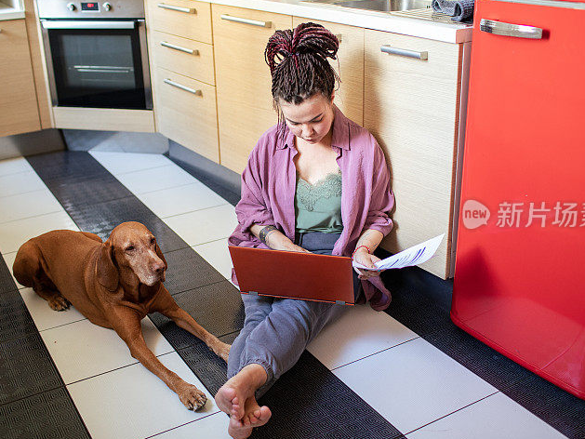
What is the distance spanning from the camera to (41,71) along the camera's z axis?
358cm

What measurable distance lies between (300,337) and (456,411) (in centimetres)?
45

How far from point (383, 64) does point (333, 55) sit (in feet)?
0.50

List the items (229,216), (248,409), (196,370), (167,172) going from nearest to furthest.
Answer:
(248,409), (196,370), (229,216), (167,172)

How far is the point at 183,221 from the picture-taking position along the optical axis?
283cm

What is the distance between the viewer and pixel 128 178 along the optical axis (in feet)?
11.0

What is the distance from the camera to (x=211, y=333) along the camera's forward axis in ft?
6.69

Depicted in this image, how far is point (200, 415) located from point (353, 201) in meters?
0.75

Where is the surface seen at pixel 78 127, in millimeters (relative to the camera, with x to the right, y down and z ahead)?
(-1179, -505, 3666)

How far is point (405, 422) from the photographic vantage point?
163 cm

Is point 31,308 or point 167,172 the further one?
point 167,172

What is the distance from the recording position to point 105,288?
1901mm

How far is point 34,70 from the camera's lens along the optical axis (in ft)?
11.7

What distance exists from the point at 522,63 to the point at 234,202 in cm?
171

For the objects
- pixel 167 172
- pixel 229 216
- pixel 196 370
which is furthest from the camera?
pixel 167 172

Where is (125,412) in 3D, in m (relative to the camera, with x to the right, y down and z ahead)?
(-0.43, 0.49, 1.70)

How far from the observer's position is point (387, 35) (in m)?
1.94

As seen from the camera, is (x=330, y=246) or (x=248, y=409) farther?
(x=330, y=246)

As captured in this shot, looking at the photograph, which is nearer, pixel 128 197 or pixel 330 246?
pixel 330 246

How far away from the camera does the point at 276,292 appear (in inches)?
76.5

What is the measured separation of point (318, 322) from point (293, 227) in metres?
0.32

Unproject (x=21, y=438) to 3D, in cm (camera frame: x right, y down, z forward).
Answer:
(-65, 53, 161)

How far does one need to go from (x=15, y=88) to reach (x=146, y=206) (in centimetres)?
115
